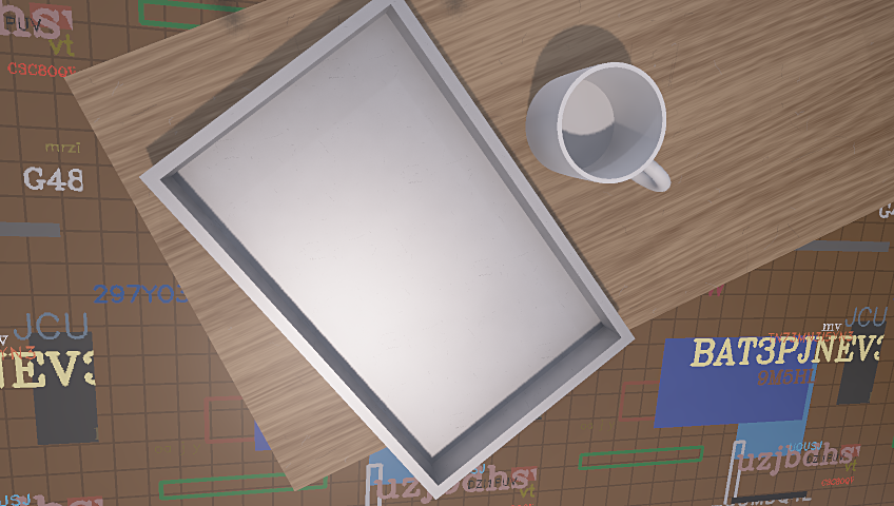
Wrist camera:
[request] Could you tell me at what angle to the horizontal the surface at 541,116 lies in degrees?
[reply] 89
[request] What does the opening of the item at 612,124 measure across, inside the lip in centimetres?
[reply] 7
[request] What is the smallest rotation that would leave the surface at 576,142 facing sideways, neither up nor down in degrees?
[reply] 90
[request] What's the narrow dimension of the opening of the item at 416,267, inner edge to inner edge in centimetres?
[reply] 18
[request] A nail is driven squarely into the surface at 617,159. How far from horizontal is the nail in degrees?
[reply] 2
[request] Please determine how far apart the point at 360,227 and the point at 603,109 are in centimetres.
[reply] 20
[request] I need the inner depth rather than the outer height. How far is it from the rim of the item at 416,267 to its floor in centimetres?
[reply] 3
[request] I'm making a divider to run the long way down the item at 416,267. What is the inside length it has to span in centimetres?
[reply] 29
